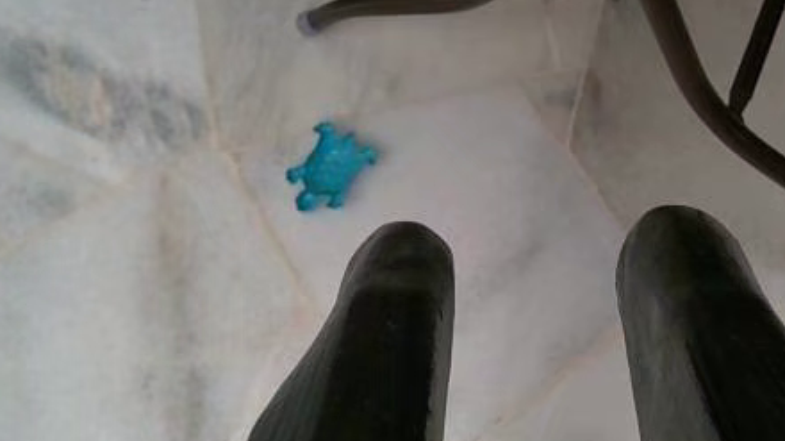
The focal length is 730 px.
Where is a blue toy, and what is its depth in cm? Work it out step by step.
Position in the image: (329, 165)
Endpoints: (298, 210), (353, 133)
Size in pixels = √((353 - 298)² + (210 - 133)²) = 95 px
Real size ≈ 9.4 cm
Depth = focal length · real size / size in pixels = 730 · 9.4 / 95 = 72.2 cm
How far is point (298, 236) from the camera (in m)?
0.717
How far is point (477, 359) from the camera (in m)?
0.678
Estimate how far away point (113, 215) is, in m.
0.739
